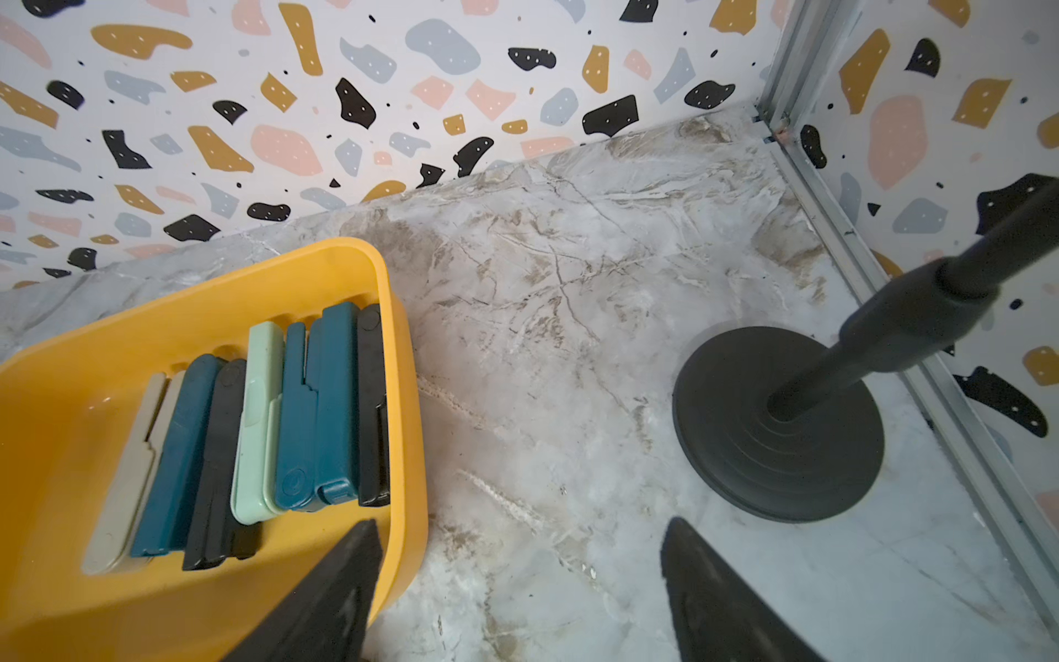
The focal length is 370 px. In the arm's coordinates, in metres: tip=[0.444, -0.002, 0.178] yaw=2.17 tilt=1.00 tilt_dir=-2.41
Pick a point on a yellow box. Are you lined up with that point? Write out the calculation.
Yellow box: at (160, 612)
Going straight down, the gripper lands at: (574, 551)
Gap right in the image ≈ -0.290 m
Gap up in the image ≈ -0.037 m
Image right, in the arm's axes = (cos(yaw), sin(yaw)) = (cos(2.17), sin(2.17)) = (-0.564, 0.826)
Image up, in the arm's axes = (-sin(yaw), cos(yaw)) = (-0.826, -0.564)
Move = gap right · image right + gap up · image up = -0.290 · (-0.564, 0.826) + (-0.037) · (-0.826, -0.564) = (0.194, -0.219) m
Goal = tip + move = (0.444, -0.002) + (0.194, -0.219) = (0.638, -0.221) m
Distance to move = √(0.194² + (-0.219)²) = 0.293 m
Lined up (within 0.02 m)? 0.293 ≥ 0.02, so no
